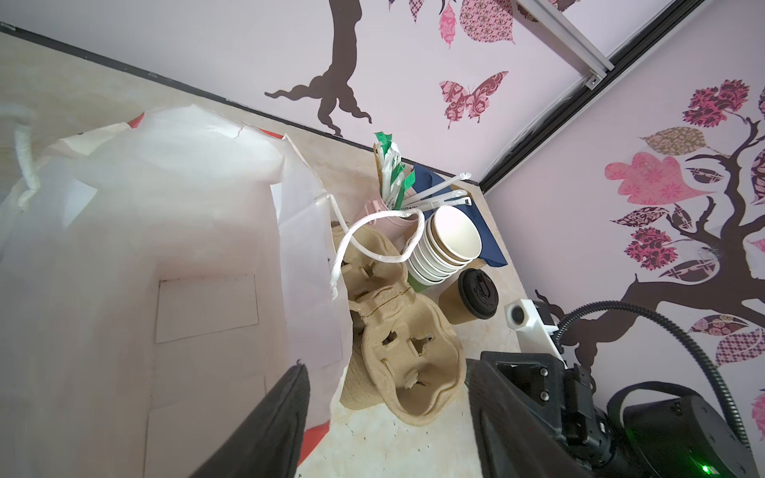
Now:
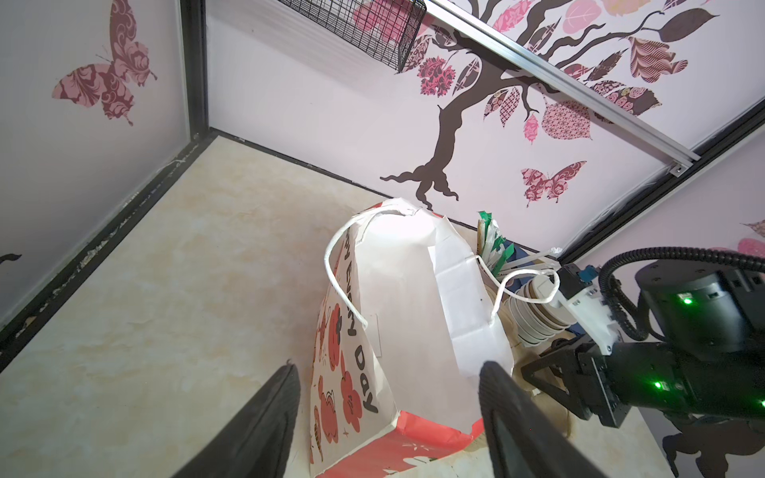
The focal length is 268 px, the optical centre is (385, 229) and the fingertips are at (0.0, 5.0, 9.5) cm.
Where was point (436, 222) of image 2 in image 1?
[281, 148]
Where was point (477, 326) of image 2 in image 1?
[319, 300]
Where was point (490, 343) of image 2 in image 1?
[328, 326]
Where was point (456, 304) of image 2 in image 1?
[298, 267]
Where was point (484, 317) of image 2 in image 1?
[328, 286]
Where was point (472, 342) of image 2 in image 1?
[309, 326]
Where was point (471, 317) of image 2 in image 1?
[313, 286]
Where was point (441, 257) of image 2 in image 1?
[288, 199]
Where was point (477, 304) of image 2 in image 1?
[322, 266]
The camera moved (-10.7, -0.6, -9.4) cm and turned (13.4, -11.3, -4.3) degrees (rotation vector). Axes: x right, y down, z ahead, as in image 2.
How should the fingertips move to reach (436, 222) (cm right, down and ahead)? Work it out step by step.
Same point in image 1: (281, 148)
Lens distortion: small
With the camera's turn undone = (281, 148) rotated by (-13.4, 11.3, 4.3) degrees = (345, 211)
Disparity in x = 345 − 436 = -91 px
Pixels from centre = 345 − 385 = -40 px
Depth = (focal length × move right − pixels from centre × move ahead) / disparity = (268 × (-10.7) − (-40) × (-9.4)) / (-91) = (-2867.6 − 376) / (-91) = -3243.6 / (-91) = 35.6 cm
Right of the camera = (x − centre x) × depth / focal length = (436 − 385) × 35.6 / 268 = 6.8 cm
Down from the camera = (y − centre y) × depth / focal length = (222 − 229) × 35.6 / 268 = -0.9 cm
Offset = (right, down, depth) − fingertips = (6.8, -0.9, 35.6) − (0.0, 5.0, 9.5) = (6.8, -5.9, 26.1) cm
Between the fingers? no
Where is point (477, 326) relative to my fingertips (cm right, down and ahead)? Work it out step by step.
Same point in image 1: (319, 300)
Lens distortion: small
With the camera's turn undone = (319, 300) rotated by (-13.4, 11.3, 4.3) degrees = (362, 366)
Disparity in x = 362 − 477 = -115 px
Pixels from centre = 362 − 385 = -23 px
Depth = (focal length × move right − pixels from centre × move ahead) / disparity = (268 × (-10.7) − (-23) × (-9.4)) / (-115) = (-2867.6 − 216.2) / (-115) = -3083.8 / (-115) = 26.8 cm
Right of the camera ≈ 9.3 cm
Down from the camera ≈ 9.1 cm
Offset = (right, down, depth) − fingertips = (9.3, 9.1, 26.8) − (0.0, 5.0, 9.5) = (9.3, 4.1, 17.3) cm
Between the fingers? no
